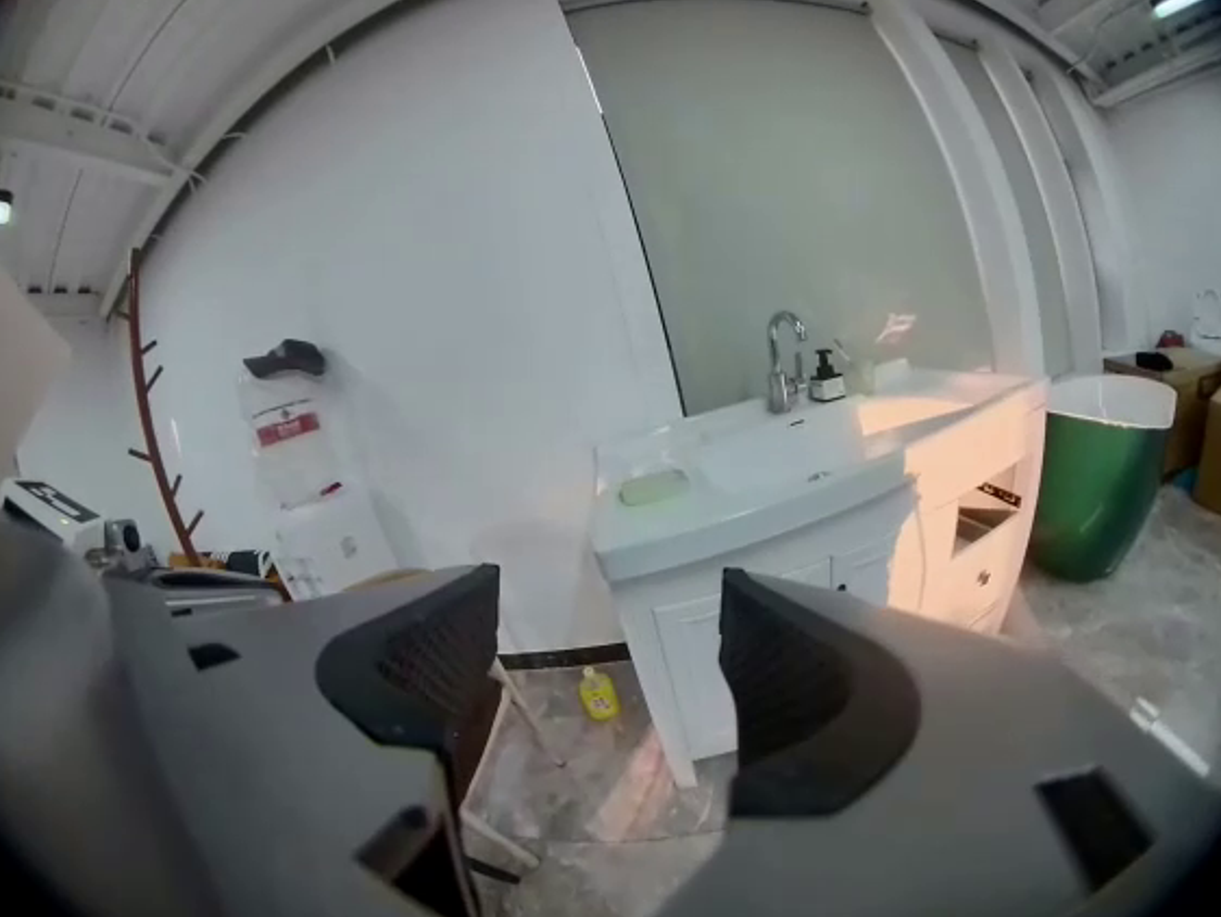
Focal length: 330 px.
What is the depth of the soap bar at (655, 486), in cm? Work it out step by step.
Actual size: about 13.4 cm
Endpoints: (618, 496), (687, 479)
Apparent size = sqrt((687 - 618)^2 + (496 - 479)^2) = 71 px
Depth = focal length * actual size / apparent size = 330 * 13.4 / 71 = 62.3 cm
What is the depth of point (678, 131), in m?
0.92
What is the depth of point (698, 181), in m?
0.94
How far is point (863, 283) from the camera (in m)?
0.96
